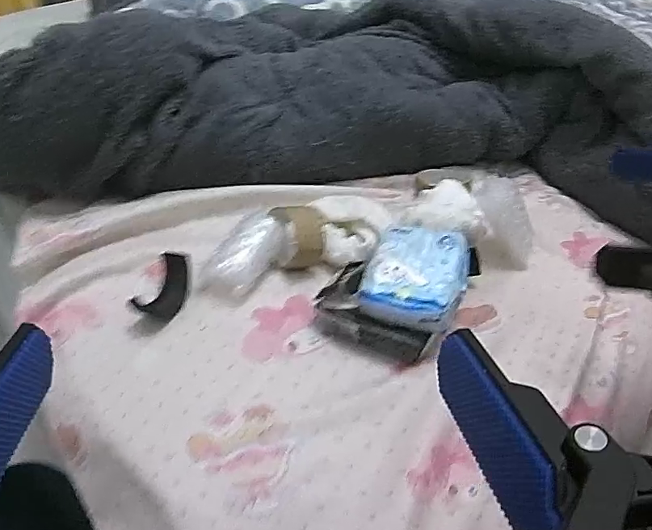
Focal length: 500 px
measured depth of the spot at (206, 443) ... 0.242m.
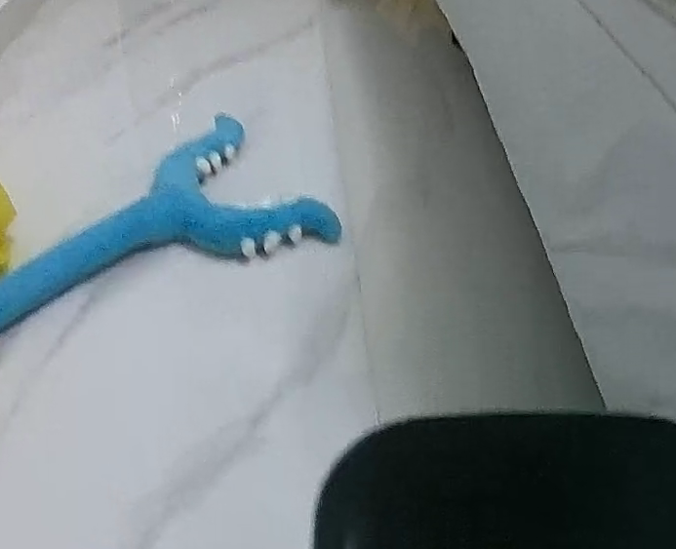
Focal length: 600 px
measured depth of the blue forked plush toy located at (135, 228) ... 0.681m.
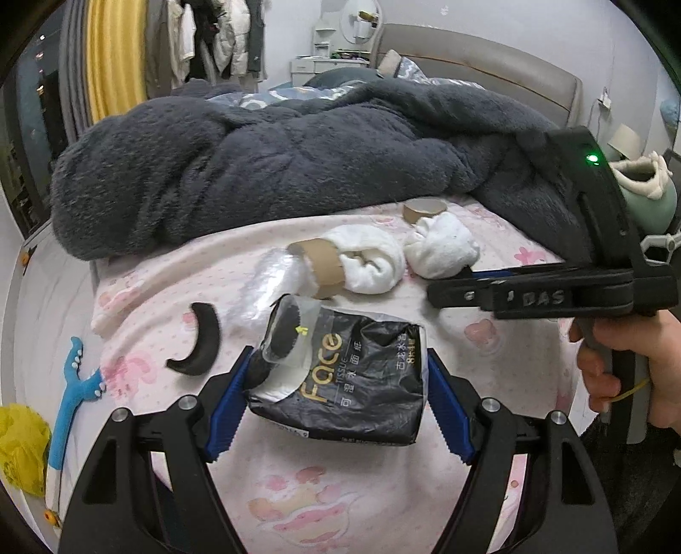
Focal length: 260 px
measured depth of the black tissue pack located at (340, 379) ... 0.094m.
